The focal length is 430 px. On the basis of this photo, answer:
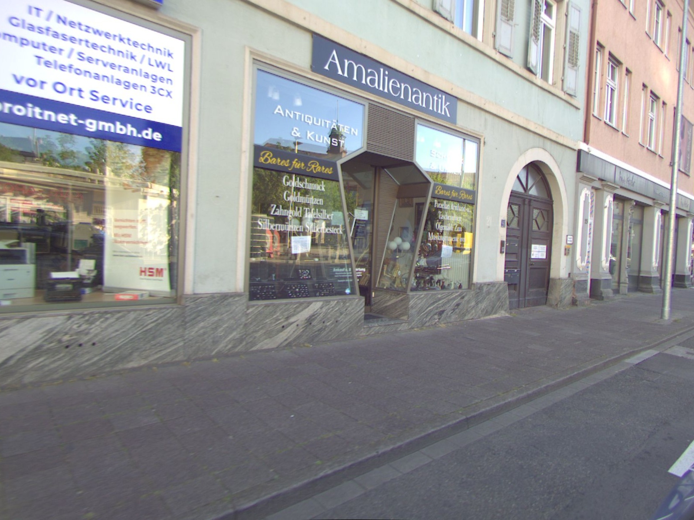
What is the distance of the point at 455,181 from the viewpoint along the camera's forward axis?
8.34 m

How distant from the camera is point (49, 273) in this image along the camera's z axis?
4.06 meters

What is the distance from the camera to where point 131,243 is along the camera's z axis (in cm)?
473

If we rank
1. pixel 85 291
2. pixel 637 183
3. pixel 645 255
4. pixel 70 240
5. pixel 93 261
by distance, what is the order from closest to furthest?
pixel 85 291
pixel 93 261
pixel 70 240
pixel 637 183
pixel 645 255

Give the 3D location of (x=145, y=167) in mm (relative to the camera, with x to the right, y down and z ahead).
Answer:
(-2139, -954, 4625)

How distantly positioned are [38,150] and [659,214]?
1895cm

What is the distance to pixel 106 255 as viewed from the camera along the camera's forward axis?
4.83 metres

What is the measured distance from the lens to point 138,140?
4.23 meters

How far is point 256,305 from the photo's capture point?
5.07m

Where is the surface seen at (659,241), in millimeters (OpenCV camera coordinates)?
(11155, -635, 15056)

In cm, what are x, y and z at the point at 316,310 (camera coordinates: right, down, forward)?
(-39, 64, 563)

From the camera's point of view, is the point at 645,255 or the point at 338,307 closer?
the point at 338,307

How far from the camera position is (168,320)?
4412mm

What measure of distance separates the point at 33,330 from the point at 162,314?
40.7 inches

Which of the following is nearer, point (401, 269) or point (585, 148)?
point (401, 269)

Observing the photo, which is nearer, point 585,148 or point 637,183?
point 585,148

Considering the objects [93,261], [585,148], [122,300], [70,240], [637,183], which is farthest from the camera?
[637,183]

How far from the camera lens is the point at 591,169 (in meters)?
11.0

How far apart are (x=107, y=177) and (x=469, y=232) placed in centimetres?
593

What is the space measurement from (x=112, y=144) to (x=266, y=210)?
6.96 meters

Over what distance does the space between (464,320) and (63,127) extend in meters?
6.32

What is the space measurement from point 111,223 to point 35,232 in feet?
14.6

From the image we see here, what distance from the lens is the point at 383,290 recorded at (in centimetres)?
724
